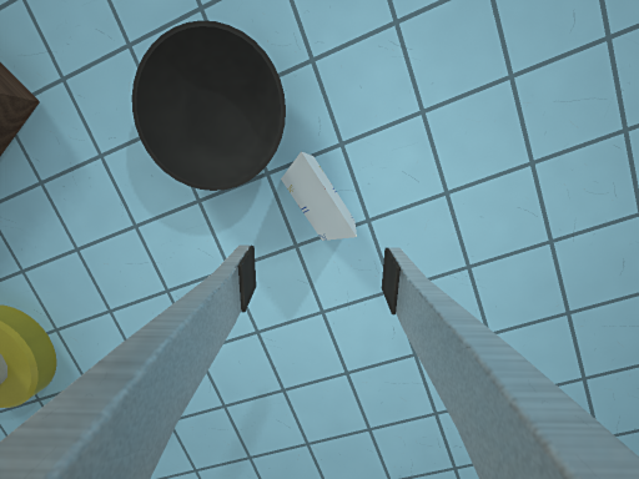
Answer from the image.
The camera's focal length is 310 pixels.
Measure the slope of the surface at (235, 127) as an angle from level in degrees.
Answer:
0
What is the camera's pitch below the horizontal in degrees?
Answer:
76
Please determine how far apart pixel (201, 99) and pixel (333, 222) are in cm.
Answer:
13
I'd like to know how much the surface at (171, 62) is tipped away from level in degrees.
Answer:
53
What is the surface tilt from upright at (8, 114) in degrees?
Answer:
0
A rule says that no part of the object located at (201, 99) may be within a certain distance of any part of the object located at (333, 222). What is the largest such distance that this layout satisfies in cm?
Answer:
1
